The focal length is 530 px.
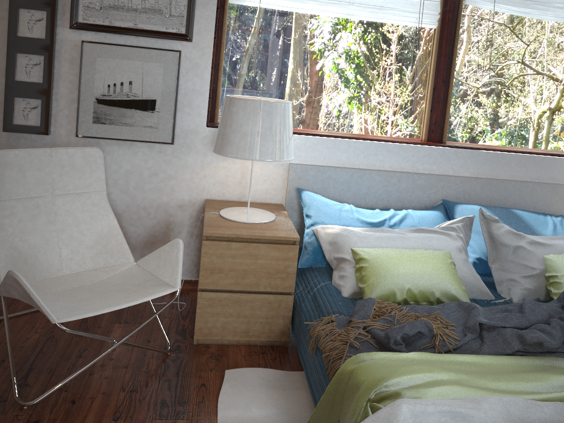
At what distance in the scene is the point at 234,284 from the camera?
2432mm

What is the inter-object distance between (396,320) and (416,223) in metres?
0.90

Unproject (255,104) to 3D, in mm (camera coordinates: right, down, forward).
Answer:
(-122, -488, 2393)

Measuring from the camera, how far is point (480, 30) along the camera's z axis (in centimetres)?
305

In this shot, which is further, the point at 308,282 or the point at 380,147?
the point at 380,147

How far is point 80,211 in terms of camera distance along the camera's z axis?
97.1 inches

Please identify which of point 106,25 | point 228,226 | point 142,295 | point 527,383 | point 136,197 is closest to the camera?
point 527,383

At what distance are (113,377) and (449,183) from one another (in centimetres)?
200

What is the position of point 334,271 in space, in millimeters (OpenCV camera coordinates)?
(247, 272, 2564)

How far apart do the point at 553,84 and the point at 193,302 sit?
2496mm

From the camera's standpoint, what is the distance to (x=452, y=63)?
306 centimetres

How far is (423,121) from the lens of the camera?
124 inches

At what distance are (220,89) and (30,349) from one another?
1.54m

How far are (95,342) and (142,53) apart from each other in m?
1.39

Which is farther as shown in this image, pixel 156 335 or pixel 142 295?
pixel 156 335

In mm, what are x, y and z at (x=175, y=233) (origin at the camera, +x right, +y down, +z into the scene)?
(-584, 115, 2992)

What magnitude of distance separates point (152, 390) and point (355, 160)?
157cm

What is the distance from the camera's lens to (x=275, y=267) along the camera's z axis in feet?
7.99

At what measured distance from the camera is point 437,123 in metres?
3.15

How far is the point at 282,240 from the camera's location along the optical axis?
2433 millimetres

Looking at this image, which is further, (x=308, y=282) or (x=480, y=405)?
(x=308, y=282)

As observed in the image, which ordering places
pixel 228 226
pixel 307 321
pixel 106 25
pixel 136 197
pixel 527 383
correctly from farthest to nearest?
1. pixel 136 197
2. pixel 106 25
3. pixel 228 226
4. pixel 307 321
5. pixel 527 383

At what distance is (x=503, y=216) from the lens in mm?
2985
